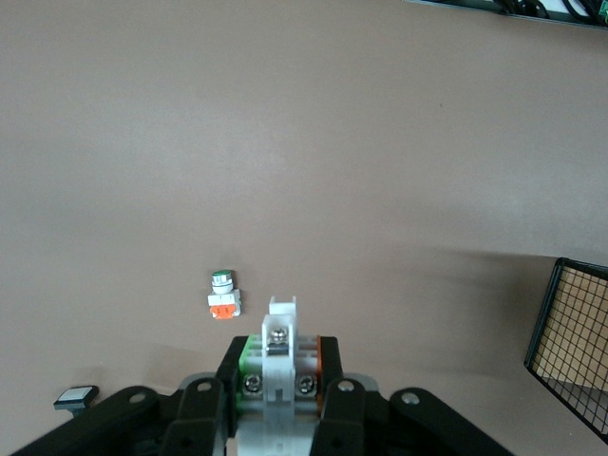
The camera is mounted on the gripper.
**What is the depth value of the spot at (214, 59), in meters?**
0.484 meters, roughly.

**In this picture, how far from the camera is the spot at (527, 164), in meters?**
I'd estimate 0.468 meters.

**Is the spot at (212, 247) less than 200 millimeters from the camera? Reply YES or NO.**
NO

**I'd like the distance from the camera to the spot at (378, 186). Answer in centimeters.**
About 48.8 centimeters.

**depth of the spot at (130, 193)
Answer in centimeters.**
I'd say 51.8 centimeters.

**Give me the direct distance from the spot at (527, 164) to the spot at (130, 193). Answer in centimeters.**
Close to 53.6 centimeters.

